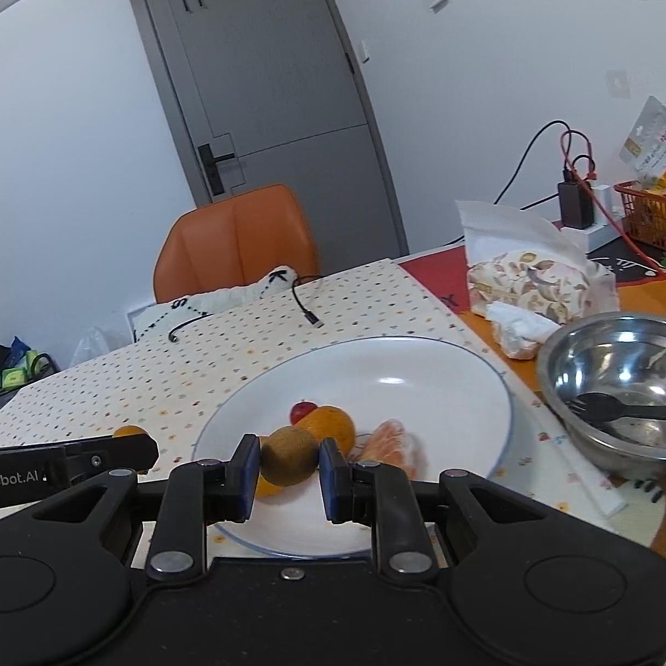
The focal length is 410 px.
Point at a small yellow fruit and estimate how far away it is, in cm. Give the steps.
Location: (327, 422)
Opposite edges: (310, 412), (354, 443)
Size in the image = sqrt((354 - 310)^2 + (443 - 412)^2) = 54 px
True size: about 3.4 cm
Distance = focal length * true size / size in the image = 410 * 3.4 / 54 = 25.8 cm
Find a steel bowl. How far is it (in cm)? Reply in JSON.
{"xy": [573, 365], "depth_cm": 22.3}
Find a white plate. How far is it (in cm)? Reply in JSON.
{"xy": [448, 397], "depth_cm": 26.3}
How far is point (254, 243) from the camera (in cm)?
101.4
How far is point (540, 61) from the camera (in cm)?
56.8
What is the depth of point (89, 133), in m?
1.482
